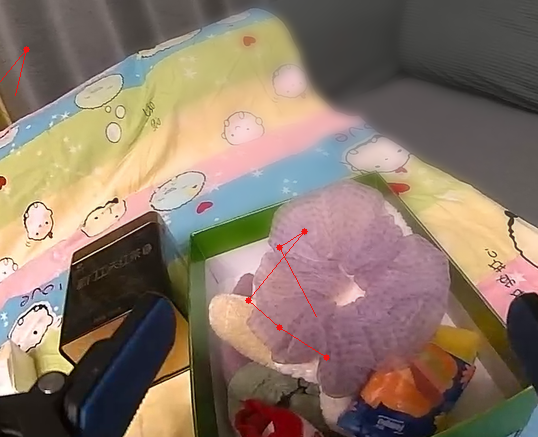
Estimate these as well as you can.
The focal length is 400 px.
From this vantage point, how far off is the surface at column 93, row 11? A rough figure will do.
approximately 93 cm
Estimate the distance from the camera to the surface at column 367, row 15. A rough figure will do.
approximately 78 cm
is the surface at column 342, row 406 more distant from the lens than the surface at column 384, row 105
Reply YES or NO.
NO
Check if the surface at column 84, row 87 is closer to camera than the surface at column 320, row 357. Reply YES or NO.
NO
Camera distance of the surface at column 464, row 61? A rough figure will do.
approximately 60 cm
